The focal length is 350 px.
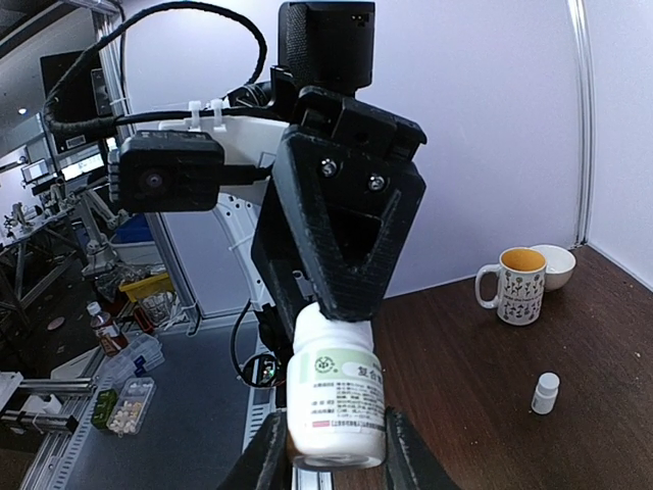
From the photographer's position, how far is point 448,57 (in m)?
0.59

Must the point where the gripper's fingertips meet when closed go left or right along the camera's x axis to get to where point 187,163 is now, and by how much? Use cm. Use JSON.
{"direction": "left", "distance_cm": 6.5}

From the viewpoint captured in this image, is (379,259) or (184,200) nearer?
(379,259)

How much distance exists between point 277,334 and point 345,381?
44.4 centimetres

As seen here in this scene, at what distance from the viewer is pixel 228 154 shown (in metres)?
0.16

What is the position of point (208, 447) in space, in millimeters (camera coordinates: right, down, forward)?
(-188, 314, 443)

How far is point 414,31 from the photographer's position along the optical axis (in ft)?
1.87

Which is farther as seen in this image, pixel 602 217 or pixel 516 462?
pixel 602 217

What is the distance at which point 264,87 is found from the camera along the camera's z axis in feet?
0.82

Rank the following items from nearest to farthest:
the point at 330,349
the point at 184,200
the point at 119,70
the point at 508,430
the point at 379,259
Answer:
the point at 330,349
the point at 379,259
the point at 184,200
the point at 508,430
the point at 119,70

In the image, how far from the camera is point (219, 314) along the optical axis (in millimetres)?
773

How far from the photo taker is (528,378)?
0.45 meters

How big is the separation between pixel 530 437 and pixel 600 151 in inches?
26.70

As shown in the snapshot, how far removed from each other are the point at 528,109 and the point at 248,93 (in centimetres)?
66.0

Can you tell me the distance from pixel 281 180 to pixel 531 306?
55.6 cm

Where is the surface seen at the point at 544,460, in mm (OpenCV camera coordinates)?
(271, 278, 322)

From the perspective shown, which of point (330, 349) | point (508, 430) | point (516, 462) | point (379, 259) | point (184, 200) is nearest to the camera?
point (330, 349)

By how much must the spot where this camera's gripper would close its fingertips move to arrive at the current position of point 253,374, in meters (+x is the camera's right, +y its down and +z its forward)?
(-0.143, 0.184, 0.495)

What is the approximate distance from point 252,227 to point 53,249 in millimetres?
4058

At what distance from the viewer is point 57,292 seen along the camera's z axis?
305.9cm

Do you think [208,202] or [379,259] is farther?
[208,202]

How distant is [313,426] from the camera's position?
0.250ft

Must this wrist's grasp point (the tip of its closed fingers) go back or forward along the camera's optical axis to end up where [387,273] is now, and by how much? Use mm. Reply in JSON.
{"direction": "forward", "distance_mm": 27}

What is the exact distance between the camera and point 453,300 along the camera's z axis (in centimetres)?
67.2

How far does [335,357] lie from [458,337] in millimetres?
550

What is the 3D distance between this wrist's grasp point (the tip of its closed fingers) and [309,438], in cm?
2.0

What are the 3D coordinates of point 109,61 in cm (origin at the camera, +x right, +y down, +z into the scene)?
(-44.0, -35.8, 52.3)
